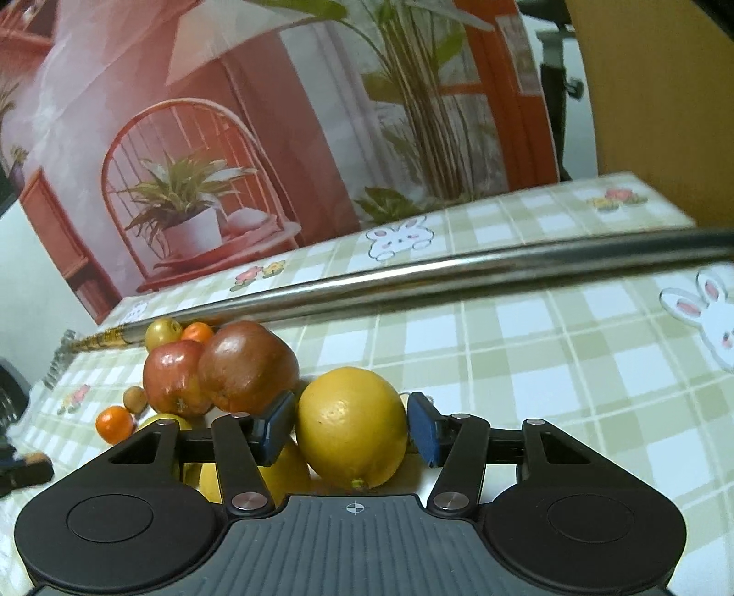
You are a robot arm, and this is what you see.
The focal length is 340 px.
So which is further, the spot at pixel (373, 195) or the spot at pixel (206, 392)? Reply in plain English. Seen from the camera, of the spot at pixel (373, 195) and the spot at pixel (206, 392) the further one is the spot at pixel (373, 195).
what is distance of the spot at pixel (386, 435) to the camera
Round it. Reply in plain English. Relative to the camera, the spot at pixel (386, 435) sits at a depth of 0.13 metres.
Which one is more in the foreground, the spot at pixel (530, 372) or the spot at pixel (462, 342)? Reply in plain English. From the camera's viewpoint, the closer of the spot at pixel (530, 372) and the spot at pixel (462, 342) is the spot at pixel (530, 372).
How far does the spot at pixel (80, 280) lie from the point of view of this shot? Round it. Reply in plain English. The distance from the camera to the spot at pixel (80, 280) comes out to 0.74 metres.
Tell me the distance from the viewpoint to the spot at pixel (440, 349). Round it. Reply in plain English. In this image, the depth of the spot at pixel (440, 349) is roughly 0.22 metres.
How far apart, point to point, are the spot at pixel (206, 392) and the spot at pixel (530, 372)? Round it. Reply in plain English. The real-world distance between the spot at pixel (206, 392) and the spot at pixel (530, 372) is approximately 0.20 metres.
